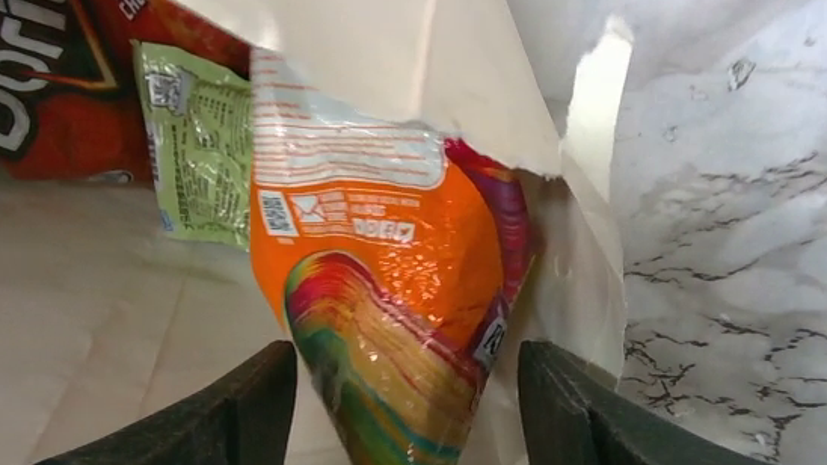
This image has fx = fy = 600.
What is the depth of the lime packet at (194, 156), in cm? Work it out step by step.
True size ≈ 8.7 cm
Endpoints: (191, 54), (197, 240)
Apparent size = √((197 - 191)² + (240 - 54)²) = 186 px
Distance from the camera = focal length · true size / apparent size = 600 · 8.7 / 186 = 28.1 cm
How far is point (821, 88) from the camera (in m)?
0.157
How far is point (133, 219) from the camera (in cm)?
29.6
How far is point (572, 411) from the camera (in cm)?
9.6
